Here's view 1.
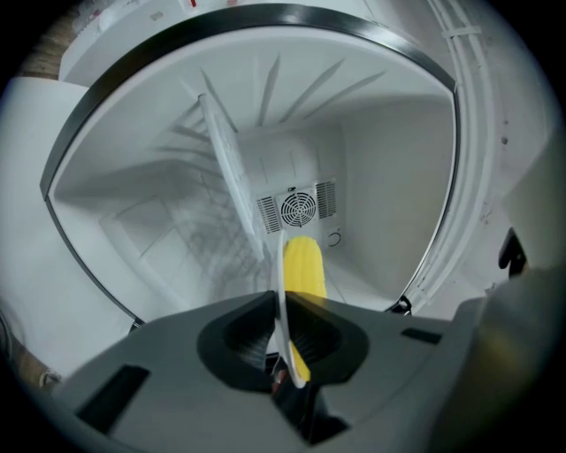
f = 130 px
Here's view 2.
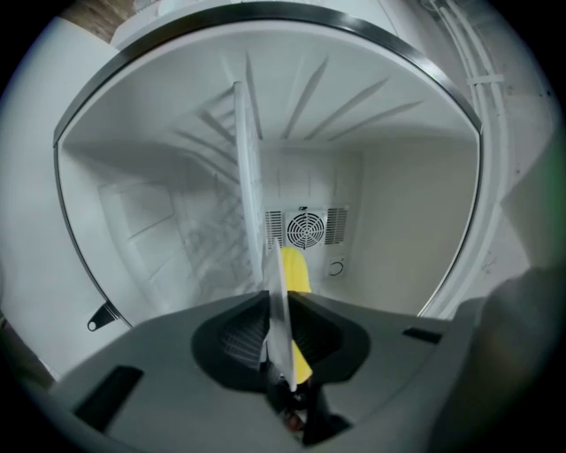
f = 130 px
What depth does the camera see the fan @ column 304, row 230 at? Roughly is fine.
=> 28 cm.
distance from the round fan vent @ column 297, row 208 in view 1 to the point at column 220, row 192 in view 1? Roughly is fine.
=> 16 cm.
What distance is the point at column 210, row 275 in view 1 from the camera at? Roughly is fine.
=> 30 cm.
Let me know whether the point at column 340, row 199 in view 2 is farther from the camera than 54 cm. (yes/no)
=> No.
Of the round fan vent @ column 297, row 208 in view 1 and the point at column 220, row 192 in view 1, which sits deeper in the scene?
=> The round fan vent @ column 297, row 208 in view 1.
